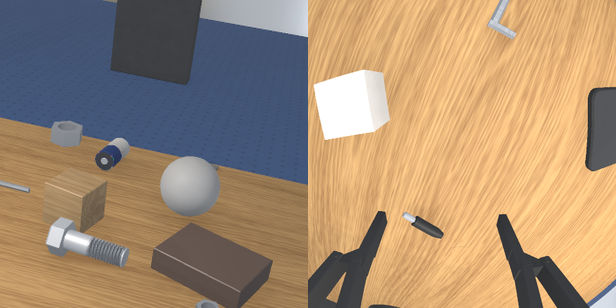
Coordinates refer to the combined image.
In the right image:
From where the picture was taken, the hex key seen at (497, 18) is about 98 mm away.
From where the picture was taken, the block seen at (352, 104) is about 83 mm away.
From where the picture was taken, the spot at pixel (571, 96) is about 127 mm away.
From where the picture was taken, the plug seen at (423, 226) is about 145 mm away.
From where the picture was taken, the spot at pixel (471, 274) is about 192 mm away.
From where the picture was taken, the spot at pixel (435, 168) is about 137 mm away.
